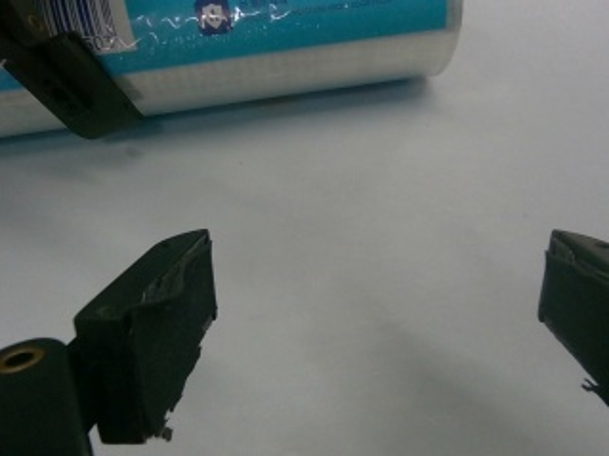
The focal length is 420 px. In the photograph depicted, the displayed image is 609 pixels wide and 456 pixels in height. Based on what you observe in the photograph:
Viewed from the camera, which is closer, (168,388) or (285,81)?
(168,388)

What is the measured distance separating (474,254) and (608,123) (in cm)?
10.7

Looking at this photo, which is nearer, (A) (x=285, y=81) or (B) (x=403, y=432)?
(B) (x=403, y=432)

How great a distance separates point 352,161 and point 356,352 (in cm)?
8.0

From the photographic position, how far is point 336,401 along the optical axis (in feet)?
0.402

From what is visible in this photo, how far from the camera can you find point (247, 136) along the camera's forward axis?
0.597 feet

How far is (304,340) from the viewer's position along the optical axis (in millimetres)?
133

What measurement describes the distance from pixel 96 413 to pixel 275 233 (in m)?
0.095

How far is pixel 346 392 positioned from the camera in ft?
0.407

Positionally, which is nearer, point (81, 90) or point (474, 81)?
point (81, 90)

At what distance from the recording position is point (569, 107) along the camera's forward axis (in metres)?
0.188

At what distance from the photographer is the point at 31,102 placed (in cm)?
16.0

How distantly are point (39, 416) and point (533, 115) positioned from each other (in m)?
0.207

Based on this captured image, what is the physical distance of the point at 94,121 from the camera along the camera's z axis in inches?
6.45

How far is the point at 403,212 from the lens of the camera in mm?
158

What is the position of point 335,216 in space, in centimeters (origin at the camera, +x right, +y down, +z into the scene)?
(1.2, -0.4, 15.8)

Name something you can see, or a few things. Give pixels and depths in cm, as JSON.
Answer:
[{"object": "tube", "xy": [272, 46], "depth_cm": 15.9}]

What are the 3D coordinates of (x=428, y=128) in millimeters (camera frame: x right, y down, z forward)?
(56, -45, 182)
